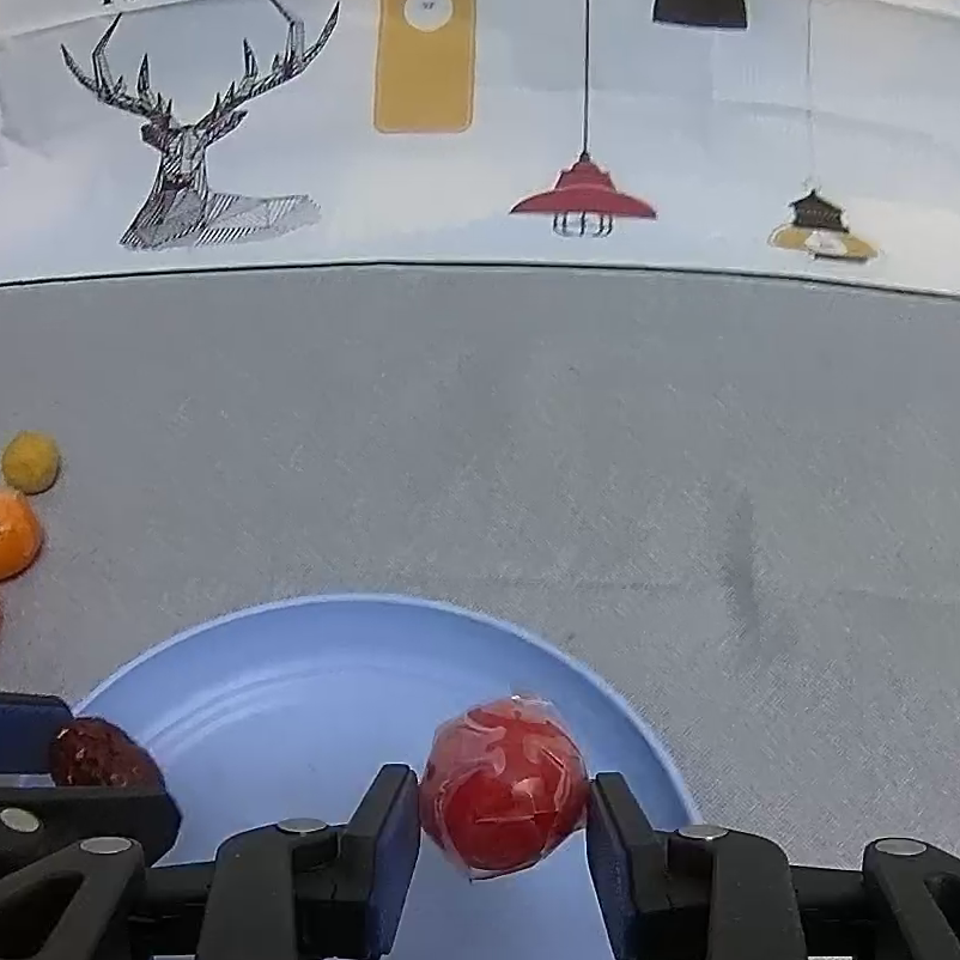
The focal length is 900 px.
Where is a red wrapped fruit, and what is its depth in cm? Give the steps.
Location: (505, 782)
Edges: (430, 834), (572, 739)
Size in pixels = sqrt((572 - 430)**2 + (834 - 739)**2) = 171 px
True size ~ 2.7 cm
Depth = focal length * true size / size in pixels = 900 * 2.7 / 171 = 14.2 cm
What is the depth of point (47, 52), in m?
0.489
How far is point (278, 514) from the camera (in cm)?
33.8
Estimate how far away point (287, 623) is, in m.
0.273
